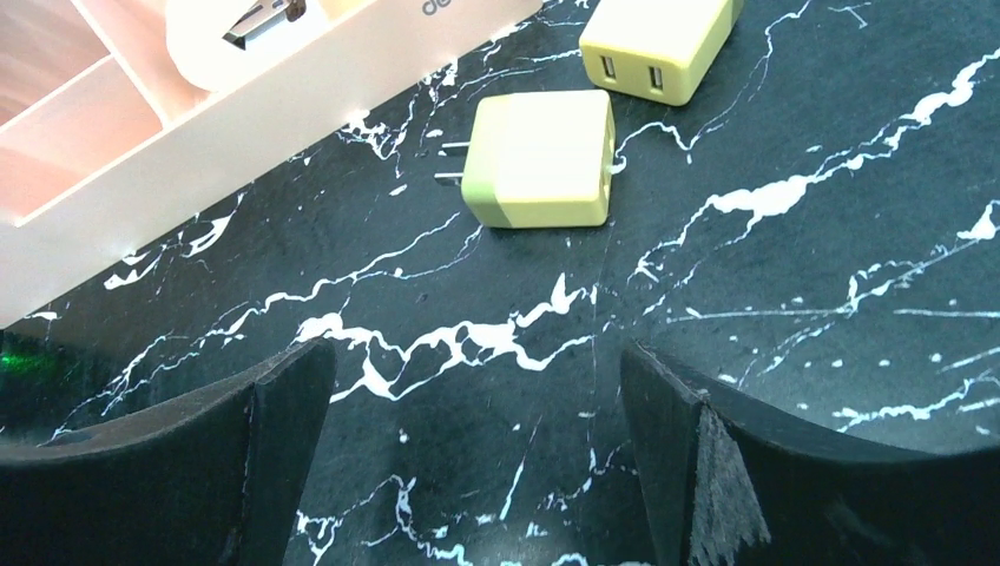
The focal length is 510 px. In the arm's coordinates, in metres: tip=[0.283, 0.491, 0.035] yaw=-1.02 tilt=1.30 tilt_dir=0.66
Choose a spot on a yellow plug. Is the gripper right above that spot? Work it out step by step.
Yellow plug: at (651, 40)
Spot straight below the gripper: (498, 365)
Offset right in the picture ~ 0.062 m
Offset up in the picture ~ 0.095 m
Picture right, in the arm's axes = (cos(yaw), sin(yaw)) = (cos(-1.02), sin(-1.02)) = (0.523, -0.852)
Picture up, in the arm's axes = (-sin(yaw), cos(yaw)) = (0.852, 0.523)
Move = offset right * picture right + offset up * picture up = 0.062 * (0.523, -0.852) + 0.095 * (0.852, 0.523) = (0.113, -0.003) m
Target = tip + move = (0.283, 0.491) + (0.113, -0.003) = (0.396, 0.488) m
Distance to move = sqrt(0.113**2 + (-0.003)**2) = 0.113 m
Lined up (within 0.02 m)? 0.113 >= 0.02, so no
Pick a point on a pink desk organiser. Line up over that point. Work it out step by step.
Pink desk organiser: at (155, 114)
Spot straight below the gripper: (498, 365)
Offset right in the picture ~ -0.143 m
Offset up in the picture ~ 0.115 m
Picture right, in the arm's axes = (cos(yaw), sin(yaw)) = (cos(-1.02), sin(-1.02)) = (0.523, -0.852)
Picture up, in the arm's axes = (-sin(yaw), cos(yaw)) = (0.852, 0.523)
Move = offset right * picture right + offset up * picture up = -0.143 * (0.523, -0.852) + 0.115 * (0.852, 0.523) = (0.023, 0.182) m
Target = tip + move = (0.283, 0.491) + (0.023, 0.182) = (0.306, 0.673) m
Distance to move = sqrt(0.023**2 + 0.182**2) = 0.183 m
Lined up to begin with (within 0.02 m)? 0.183 >= 0.02, so no
